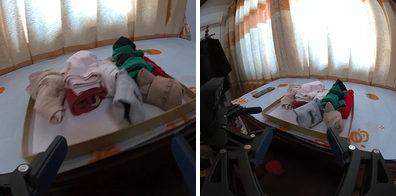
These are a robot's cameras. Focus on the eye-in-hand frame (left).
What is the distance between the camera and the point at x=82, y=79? about 25.5 centimetres
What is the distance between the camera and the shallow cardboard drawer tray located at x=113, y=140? about 19.5 centimetres
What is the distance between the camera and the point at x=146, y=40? about 67.3 centimetres
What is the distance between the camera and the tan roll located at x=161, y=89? about 22.3 centimetres
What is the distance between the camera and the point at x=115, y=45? about 32.9 centimetres
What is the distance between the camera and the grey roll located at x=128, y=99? about 18.5 centimetres
